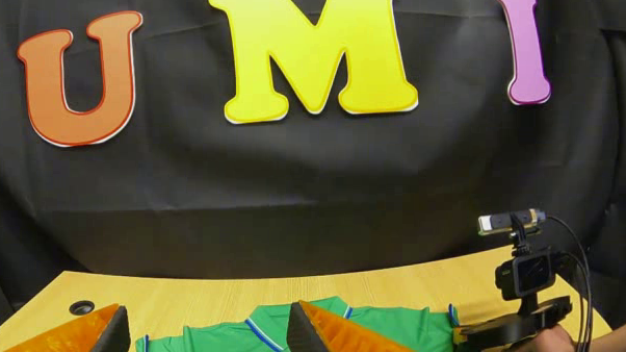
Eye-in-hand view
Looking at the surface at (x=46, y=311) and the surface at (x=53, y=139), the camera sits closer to the surface at (x=46, y=311).
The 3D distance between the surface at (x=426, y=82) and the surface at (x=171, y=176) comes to 0.512m.
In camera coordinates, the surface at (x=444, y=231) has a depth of 0.653m.
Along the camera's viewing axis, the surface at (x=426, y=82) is 0.577m out.
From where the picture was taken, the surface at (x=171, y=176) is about 0.555m away.
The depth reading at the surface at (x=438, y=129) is 0.593m.
